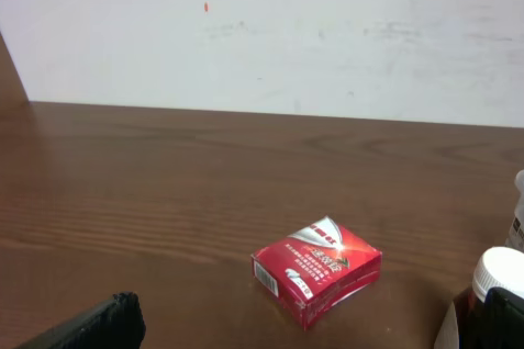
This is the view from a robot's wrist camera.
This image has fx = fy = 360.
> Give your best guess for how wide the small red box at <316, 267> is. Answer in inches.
about 3.4 inches
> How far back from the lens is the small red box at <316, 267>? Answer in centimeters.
about 28.0 centimeters
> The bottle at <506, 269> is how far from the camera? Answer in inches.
about 7.2 inches
